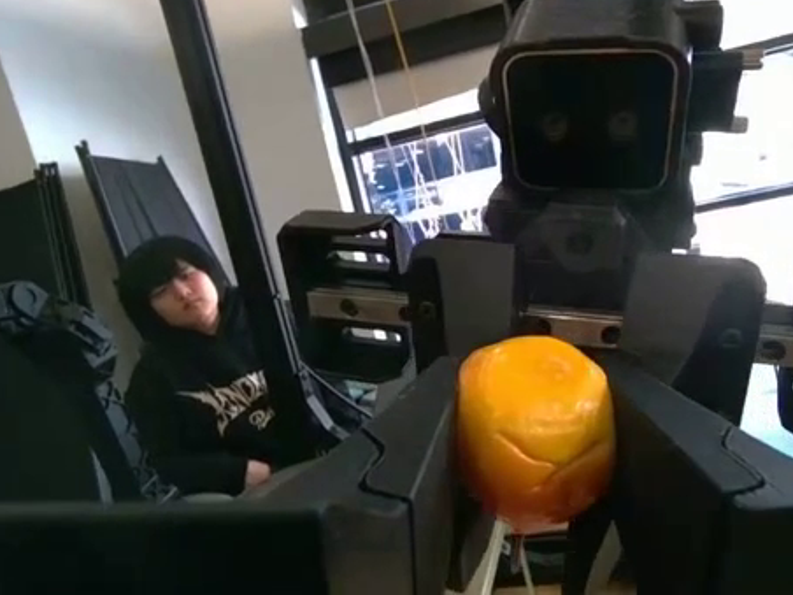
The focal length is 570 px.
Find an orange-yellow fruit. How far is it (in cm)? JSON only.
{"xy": [535, 446], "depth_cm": 8.4}
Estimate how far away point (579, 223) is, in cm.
15.4
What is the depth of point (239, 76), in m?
3.275
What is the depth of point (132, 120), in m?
2.921
